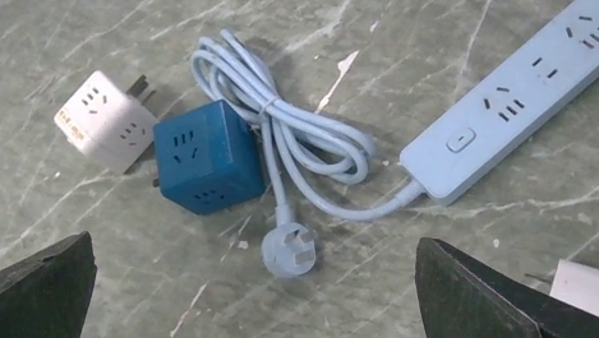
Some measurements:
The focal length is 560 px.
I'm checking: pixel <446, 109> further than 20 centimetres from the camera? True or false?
True.
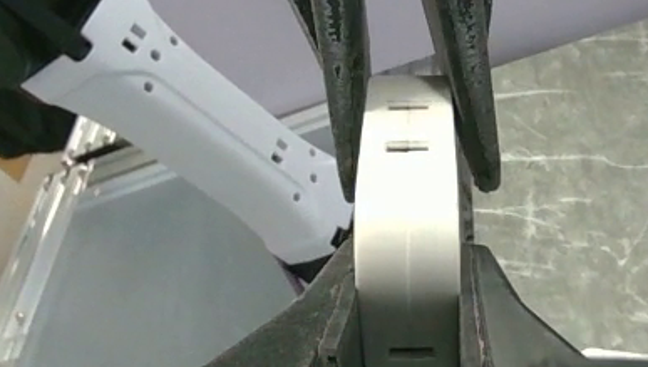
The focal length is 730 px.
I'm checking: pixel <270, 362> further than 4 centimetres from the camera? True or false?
True.
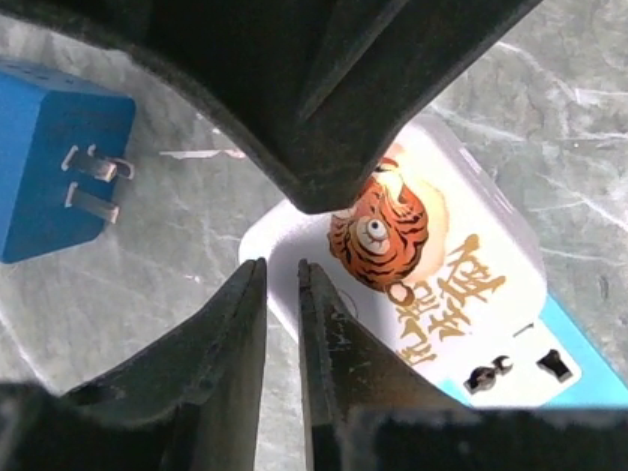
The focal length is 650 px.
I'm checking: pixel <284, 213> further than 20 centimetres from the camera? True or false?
False.
